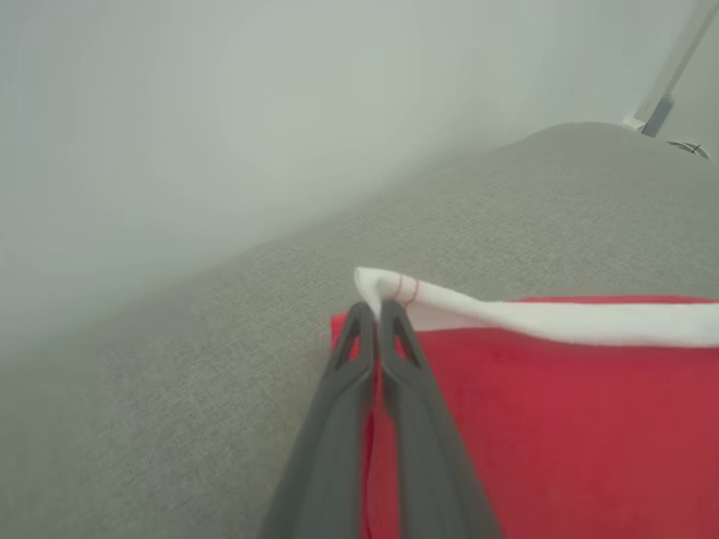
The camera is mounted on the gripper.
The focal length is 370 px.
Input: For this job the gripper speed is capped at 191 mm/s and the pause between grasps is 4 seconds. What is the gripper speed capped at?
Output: 191 mm/s
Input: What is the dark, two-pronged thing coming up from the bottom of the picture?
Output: A gripper's fingers
Input: Now determine: the point at pixel (667, 98) or the spot at pixel (559, 236), which is farther from the camera?
Output: the point at pixel (667, 98)
Input: Tell me how far into the scene the spot at pixel (511, 282) sits, measured from the camera.
Output: about 23.3 cm
Input: How far away does the spot at pixel (177, 303) sit from the point where this was shot?
Output: about 21.2 cm
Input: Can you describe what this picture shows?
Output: A dark gripper pinches a white strip of fabric at the edge of a red cloth lying on a grey surface, with a pale wall or surface behind it.
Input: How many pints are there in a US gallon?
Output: 8 pints
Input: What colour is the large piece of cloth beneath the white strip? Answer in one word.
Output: Red
